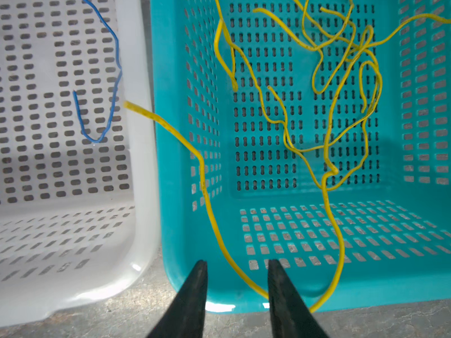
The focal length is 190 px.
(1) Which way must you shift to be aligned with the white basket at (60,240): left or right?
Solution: left
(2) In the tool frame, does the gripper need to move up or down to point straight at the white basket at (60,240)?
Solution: down
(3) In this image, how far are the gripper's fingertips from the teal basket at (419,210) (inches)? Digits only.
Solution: 7.7
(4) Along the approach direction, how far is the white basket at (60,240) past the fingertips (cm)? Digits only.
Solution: 4.1
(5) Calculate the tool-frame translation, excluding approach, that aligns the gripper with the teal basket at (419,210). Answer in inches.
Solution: right: 7.0, down: 1.3
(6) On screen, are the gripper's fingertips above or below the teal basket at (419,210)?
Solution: below
